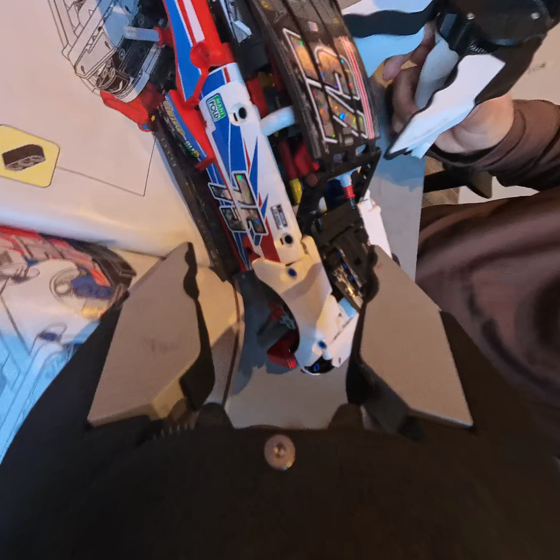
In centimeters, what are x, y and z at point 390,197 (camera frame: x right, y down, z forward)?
(13.5, -10.1, 31.5)

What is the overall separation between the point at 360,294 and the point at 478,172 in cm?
53.1

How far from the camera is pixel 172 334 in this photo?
0.080m

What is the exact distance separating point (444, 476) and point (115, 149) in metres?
0.162

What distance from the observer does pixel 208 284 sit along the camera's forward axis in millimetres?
153

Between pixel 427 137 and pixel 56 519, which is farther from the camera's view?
pixel 427 137

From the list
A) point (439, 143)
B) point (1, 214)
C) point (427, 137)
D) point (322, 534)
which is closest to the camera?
point (322, 534)

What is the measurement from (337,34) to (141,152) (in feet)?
0.398

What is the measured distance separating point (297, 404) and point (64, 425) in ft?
0.656

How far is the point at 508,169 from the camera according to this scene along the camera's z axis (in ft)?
1.174

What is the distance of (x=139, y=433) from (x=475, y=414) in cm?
7.4

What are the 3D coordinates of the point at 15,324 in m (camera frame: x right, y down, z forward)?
(-0.094, 0.015, 0.096)

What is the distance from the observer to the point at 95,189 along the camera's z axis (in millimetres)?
117

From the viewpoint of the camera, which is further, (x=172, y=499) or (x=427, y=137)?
(x=427, y=137)

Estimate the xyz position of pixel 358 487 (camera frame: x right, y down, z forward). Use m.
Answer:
(0.014, 0.035, 0.047)

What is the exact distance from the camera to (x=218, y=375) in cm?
14.9

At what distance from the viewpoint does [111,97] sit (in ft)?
0.406

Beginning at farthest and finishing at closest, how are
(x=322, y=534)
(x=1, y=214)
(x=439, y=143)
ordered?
1. (x=439, y=143)
2. (x=1, y=214)
3. (x=322, y=534)

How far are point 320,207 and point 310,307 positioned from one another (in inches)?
2.54

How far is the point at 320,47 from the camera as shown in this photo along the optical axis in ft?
0.408

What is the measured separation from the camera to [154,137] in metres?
0.133

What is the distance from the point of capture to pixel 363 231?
0.613 feet
